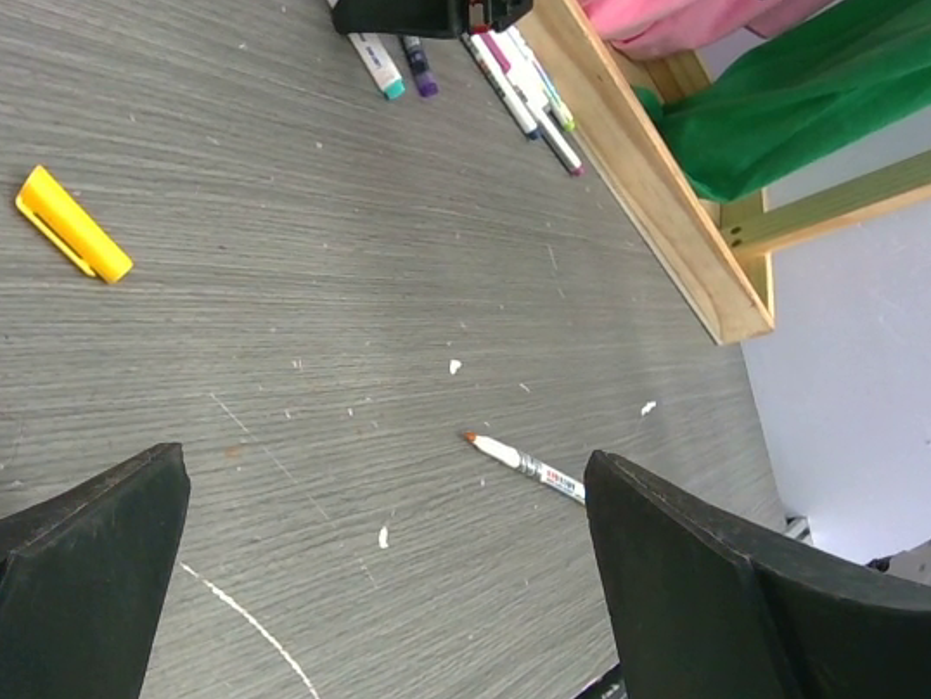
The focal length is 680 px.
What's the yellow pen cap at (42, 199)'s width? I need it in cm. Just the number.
1.4

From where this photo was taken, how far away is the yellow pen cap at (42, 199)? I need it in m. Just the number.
0.214

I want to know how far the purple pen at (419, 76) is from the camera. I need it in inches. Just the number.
15.6

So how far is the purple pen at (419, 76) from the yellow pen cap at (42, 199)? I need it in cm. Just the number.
25.3

